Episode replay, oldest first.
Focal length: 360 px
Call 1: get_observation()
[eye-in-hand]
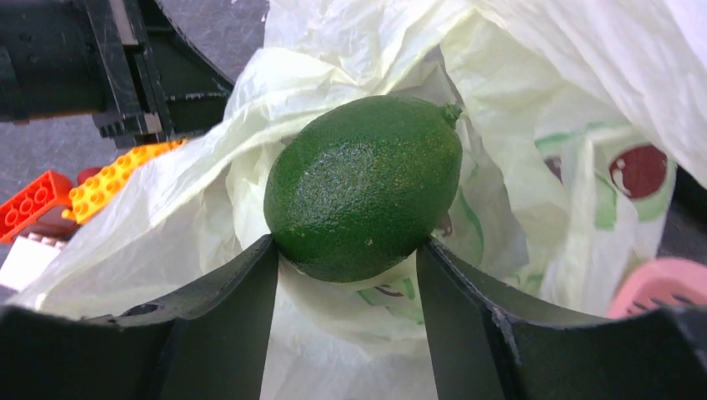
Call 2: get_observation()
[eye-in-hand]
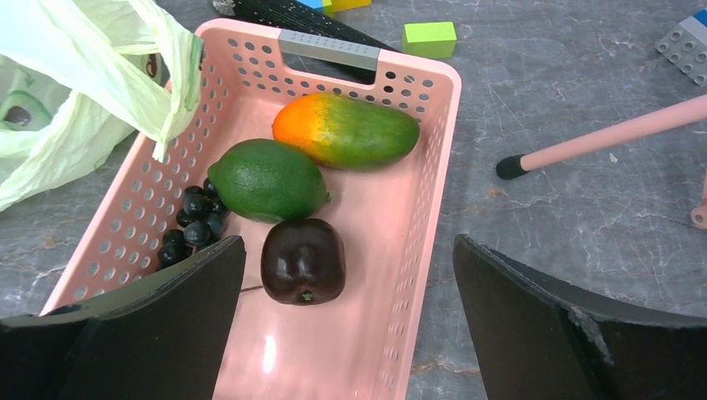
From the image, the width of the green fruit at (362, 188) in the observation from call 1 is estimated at 7.1cm.
